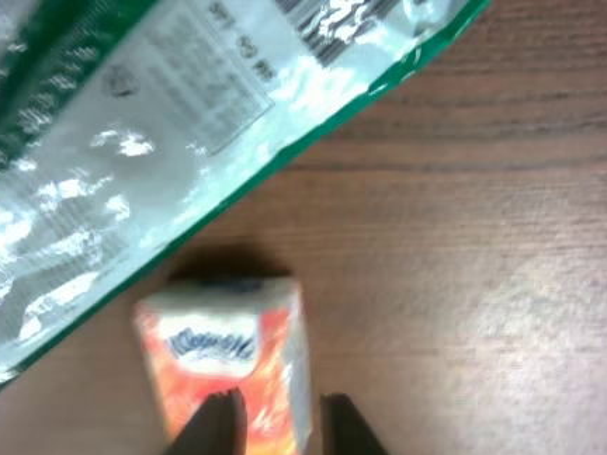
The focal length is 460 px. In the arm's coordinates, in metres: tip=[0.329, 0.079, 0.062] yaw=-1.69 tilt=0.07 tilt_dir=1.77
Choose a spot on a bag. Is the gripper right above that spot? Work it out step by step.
Bag: pixel (145, 103)
Going straight down, the gripper lands at: (286, 257)
Error right in the image ≈ -0.039 m
Error up in the image ≈ 0.055 m
Image right, in the arm's axes = (cos(yaw), sin(yaw)) = (cos(-1.69), sin(-1.69)) = (-0.119, -0.993)
Image up, in the arm's axes = (-sin(yaw), cos(yaw)) = (0.993, -0.119)
Move = error right · image right + error up · image up = -0.039 · (-0.119, -0.993) + 0.055 · (0.993, -0.119) = (0.059, 0.032) m
Target = tip + move = (0.329, 0.079) + (0.059, 0.032) = (0.388, 0.111) m
Length of the move = √(0.059² + 0.032²) = 0.067 m
Lined up (within 0.02 m)? 0.067 ≥ 0.02, so no
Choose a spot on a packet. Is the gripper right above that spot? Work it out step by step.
Packet: pixel (221, 330)
Going straight down, the gripper lands at: (286, 257)
Error right in the image ≈ -0.020 m
Error up in the image ≈ -0.013 m
Image right, in the arm's axes = (cos(yaw), sin(yaw)) = (cos(-1.69), sin(-1.69)) = (-0.119, -0.993)
Image up, in the arm's axes = (-sin(yaw), cos(yaw)) = (0.993, -0.119)
Move = error right · image right + error up · image up = -0.020 · (-0.119, -0.993) + (-0.013) · (0.993, -0.119) = (-0.011, 0.021) m
Target = tip + move = (0.329, 0.079) + (-0.011, 0.021) = (0.318, 0.100) m
Length of the move = √((-0.011)² + 0.021²) = 0.024 m
Lined up (within 0.02 m)? 0.024 ≥ 0.02, so no
